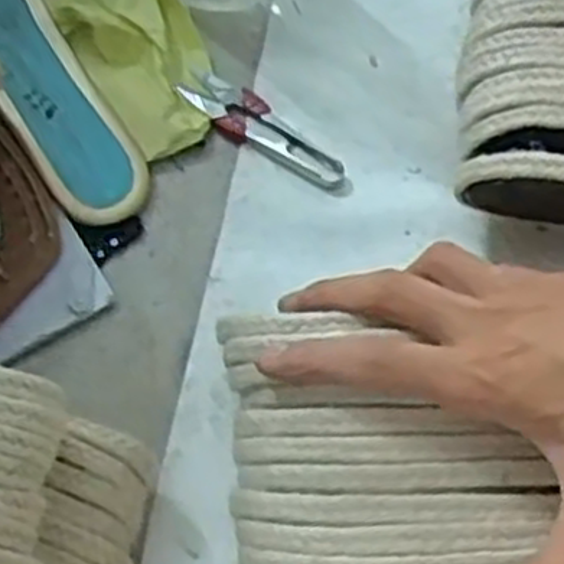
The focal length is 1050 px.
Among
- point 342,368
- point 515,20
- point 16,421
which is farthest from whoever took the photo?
point 515,20

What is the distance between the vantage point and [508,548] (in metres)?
0.394

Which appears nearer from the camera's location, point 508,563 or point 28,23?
point 508,563

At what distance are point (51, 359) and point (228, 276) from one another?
92mm

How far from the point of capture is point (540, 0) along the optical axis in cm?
47.1

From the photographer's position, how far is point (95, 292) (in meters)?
0.499

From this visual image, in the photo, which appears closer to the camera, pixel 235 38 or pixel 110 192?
pixel 110 192

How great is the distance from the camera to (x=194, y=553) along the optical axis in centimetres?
45.2

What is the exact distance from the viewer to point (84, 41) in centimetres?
55.4

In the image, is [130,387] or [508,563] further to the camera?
[130,387]

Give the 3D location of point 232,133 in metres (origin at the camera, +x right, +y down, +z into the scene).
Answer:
(-0.025, -0.076, 0.540)

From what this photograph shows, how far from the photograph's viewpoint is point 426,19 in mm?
561

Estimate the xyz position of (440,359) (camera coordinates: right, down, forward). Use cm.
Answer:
(5.9, 2.9, 38.8)

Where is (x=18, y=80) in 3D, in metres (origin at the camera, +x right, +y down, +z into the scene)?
(-0.134, -0.103, 0.535)

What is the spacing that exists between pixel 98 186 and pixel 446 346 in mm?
208

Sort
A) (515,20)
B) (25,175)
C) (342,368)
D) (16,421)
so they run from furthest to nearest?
(25,175), (515,20), (342,368), (16,421)

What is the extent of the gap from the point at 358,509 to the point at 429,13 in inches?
11.40

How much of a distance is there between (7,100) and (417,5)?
221 millimetres

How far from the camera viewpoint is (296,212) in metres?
0.521

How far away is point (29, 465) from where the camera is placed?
36.1 cm

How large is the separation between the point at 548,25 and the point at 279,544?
25.6cm

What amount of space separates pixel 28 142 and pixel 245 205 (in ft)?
0.372

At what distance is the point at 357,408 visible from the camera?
0.406 meters
